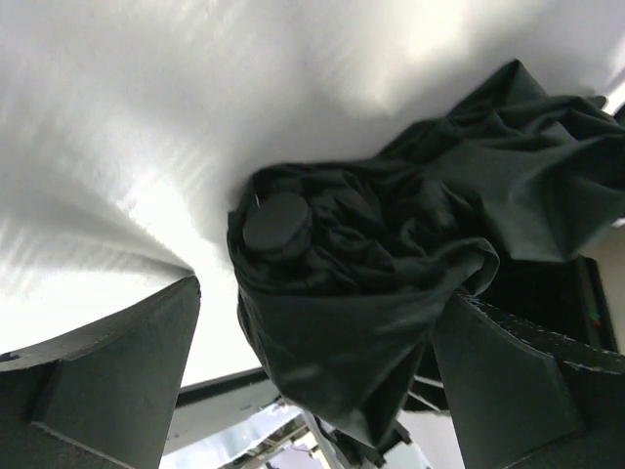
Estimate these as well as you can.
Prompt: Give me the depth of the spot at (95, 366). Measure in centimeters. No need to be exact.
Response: Approximately 8 cm

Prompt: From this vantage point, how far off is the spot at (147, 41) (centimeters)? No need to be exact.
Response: Approximately 7 cm

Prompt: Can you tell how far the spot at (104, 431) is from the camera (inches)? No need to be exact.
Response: Approximately 3 in

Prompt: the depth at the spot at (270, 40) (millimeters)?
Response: Approximately 87 mm

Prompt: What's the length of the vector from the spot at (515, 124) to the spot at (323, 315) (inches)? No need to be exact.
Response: Approximately 4 in

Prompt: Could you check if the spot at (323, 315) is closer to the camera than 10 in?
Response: Yep

